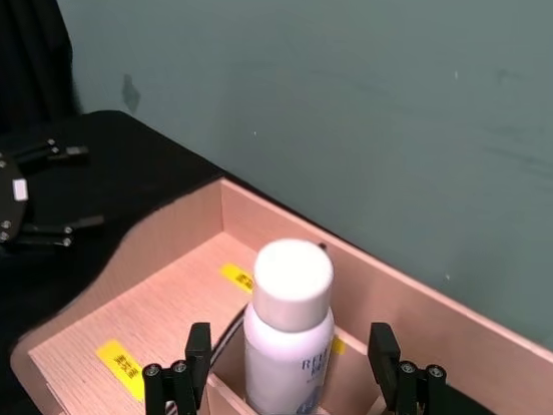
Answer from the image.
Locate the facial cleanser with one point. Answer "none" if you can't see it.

x=290, y=331

